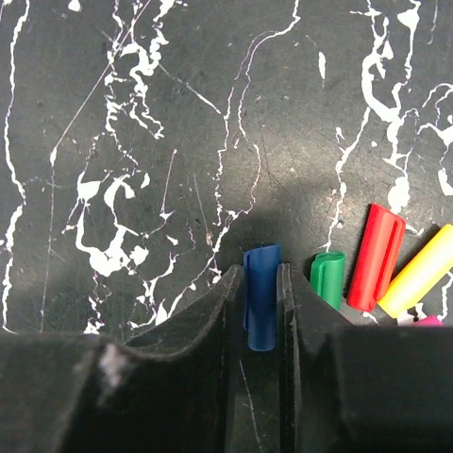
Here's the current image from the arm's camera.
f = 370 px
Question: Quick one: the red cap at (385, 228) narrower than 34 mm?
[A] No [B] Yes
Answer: B

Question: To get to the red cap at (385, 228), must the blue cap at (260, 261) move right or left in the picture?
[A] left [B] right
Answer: B

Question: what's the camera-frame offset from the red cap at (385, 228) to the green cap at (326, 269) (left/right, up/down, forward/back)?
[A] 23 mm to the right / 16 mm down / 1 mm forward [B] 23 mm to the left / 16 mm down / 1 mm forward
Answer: B

